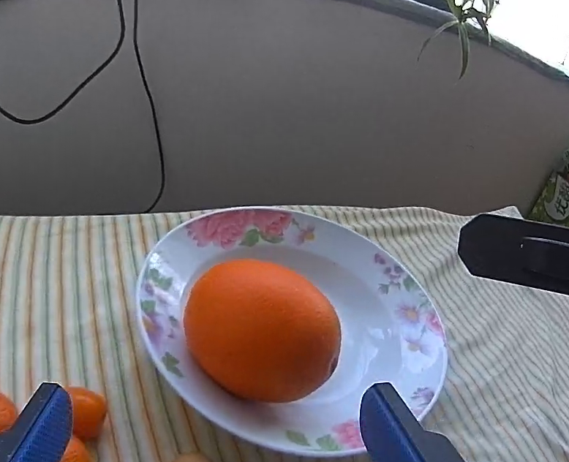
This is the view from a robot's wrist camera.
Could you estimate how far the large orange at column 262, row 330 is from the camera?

It's about 7.2 inches away.

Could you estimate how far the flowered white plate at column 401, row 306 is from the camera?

It's about 10.9 inches away.

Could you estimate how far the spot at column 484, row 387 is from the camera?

It's about 10.6 inches away.

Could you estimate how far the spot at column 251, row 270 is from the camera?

It's about 8.0 inches away.

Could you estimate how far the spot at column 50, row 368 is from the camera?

It's about 7.9 inches away.

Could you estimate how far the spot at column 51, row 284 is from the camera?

It's about 9.6 inches away.

